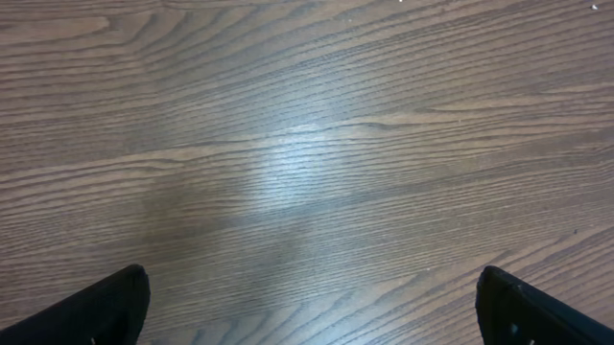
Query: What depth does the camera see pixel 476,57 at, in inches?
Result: 13.1 inches.
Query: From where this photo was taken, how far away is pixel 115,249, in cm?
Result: 26.4 centimeters.
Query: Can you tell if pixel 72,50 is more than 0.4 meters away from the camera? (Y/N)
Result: N.
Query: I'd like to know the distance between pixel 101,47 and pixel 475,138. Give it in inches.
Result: 14.5 inches.
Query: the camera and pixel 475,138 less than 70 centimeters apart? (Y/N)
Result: Y.
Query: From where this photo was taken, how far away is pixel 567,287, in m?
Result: 0.344 meters.
